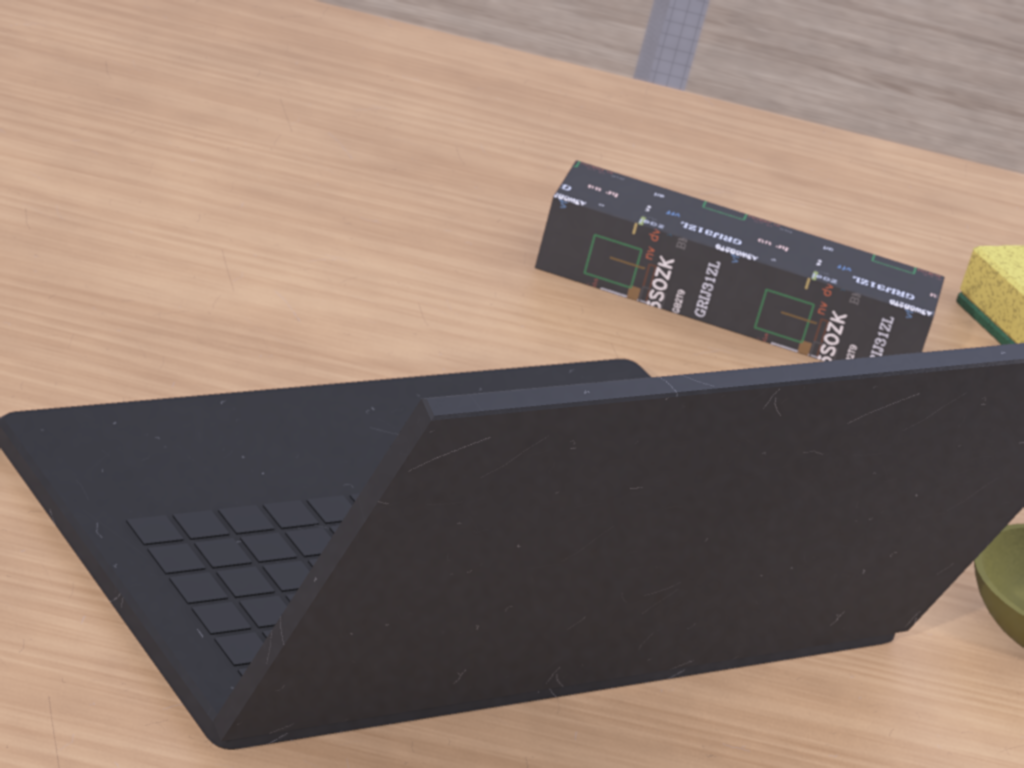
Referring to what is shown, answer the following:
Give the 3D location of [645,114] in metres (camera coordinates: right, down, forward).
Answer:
(0.071, -0.144, 1.560)

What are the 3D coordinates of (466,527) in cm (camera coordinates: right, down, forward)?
(-1.4, 4.5, 91.6)

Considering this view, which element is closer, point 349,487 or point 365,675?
point 365,675

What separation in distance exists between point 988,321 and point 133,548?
0.521 metres

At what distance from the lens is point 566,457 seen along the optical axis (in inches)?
35.52

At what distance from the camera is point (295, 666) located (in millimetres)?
953

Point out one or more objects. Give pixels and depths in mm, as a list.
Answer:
- laptop [524,526]: 932 mm

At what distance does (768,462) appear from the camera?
37.89 inches

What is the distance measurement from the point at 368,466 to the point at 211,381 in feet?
0.306

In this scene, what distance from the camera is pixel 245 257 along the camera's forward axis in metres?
1.308

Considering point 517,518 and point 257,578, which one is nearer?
point 517,518

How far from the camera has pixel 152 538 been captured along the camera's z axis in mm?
1067

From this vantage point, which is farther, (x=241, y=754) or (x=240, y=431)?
(x=240, y=431)

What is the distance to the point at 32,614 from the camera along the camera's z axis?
3.381ft

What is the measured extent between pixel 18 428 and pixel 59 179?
246mm

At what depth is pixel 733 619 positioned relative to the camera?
1064mm

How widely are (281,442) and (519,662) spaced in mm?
176

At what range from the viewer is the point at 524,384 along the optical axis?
123.8 cm
